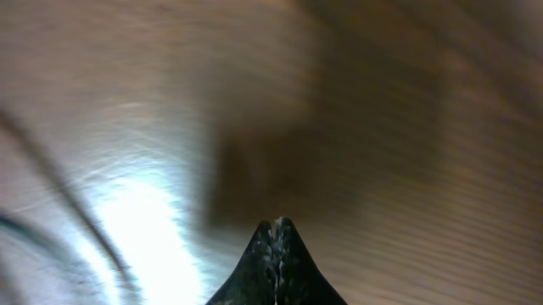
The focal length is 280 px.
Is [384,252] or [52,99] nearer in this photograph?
[52,99]

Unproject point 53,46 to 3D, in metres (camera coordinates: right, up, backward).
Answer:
(-0.076, 0.037, -0.096)

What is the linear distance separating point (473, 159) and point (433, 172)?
0.019 metres

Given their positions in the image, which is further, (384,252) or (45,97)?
(384,252)

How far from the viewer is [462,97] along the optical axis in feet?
0.378

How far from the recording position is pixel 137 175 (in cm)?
10.4

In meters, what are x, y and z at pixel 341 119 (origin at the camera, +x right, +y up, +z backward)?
(0.029, 0.013, -0.110)

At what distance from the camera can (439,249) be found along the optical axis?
4.80 inches

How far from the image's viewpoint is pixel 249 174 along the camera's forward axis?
10.9 cm

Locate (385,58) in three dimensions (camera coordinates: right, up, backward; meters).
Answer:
(0.047, 0.037, -0.110)

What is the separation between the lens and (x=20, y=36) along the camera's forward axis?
9.4cm

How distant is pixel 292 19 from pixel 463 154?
0.092 m

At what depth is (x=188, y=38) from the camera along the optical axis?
100 mm

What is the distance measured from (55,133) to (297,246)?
94mm

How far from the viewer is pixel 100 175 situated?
10.2 cm

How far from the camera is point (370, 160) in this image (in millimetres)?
114

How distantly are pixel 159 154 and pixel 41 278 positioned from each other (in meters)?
0.065

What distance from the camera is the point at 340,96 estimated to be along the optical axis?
4.30 inches

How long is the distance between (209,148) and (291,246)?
0.160 feet

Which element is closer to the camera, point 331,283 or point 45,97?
point 45,97

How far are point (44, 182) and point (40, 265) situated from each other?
0.106ft
